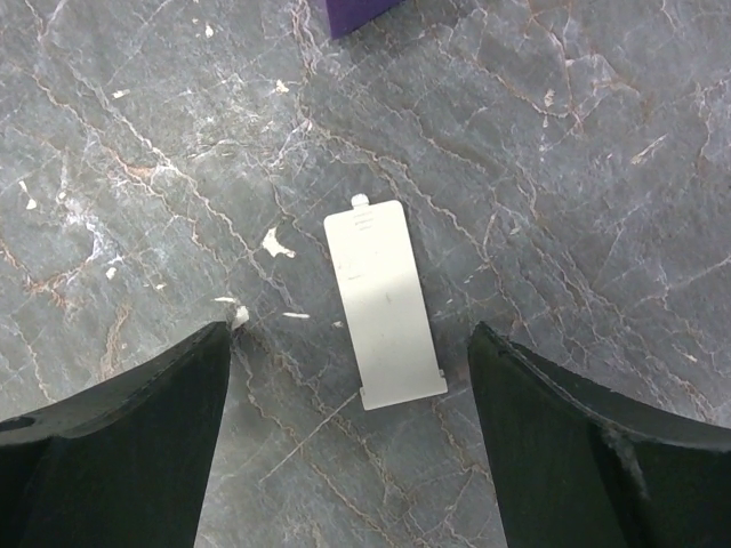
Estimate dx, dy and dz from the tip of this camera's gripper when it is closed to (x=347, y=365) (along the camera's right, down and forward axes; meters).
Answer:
(0.000, 0.012, 0.005)

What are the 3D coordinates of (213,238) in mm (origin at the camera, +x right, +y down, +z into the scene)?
(-46, -11, 149)

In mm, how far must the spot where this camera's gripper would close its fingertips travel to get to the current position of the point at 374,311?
10

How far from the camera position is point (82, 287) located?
5.93 inches

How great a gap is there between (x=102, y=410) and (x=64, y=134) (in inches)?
4.01

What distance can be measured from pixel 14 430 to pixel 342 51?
12.2cm

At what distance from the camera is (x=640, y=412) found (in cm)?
8.2

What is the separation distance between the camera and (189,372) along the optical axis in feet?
0.36

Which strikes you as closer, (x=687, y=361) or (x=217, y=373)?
(x=217, y=373)

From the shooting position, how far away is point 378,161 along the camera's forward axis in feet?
0.48

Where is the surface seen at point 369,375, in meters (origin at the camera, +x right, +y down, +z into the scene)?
(0.001, 0.031, 0.153)

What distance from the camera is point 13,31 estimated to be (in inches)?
5.54

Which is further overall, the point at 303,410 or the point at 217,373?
the point at 303,410

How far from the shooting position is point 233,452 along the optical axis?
0.16 meters

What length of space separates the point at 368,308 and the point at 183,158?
0.07m

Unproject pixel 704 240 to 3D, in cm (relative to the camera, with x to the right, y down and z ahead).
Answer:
(10.3, -1.0, 15.1)

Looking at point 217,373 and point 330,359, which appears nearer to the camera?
point 217,373

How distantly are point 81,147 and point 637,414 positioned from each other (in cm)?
15.7

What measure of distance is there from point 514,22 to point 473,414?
0.12 metres

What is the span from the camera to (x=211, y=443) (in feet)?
0.42

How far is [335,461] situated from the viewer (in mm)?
159

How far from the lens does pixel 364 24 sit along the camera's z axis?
14.2 cm

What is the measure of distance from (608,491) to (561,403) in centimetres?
1.9

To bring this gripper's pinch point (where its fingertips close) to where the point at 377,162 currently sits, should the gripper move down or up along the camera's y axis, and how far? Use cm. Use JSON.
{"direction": "up", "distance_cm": 5.0}

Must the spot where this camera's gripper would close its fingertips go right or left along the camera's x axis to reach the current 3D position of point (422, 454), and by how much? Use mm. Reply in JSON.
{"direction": "right", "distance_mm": 23}
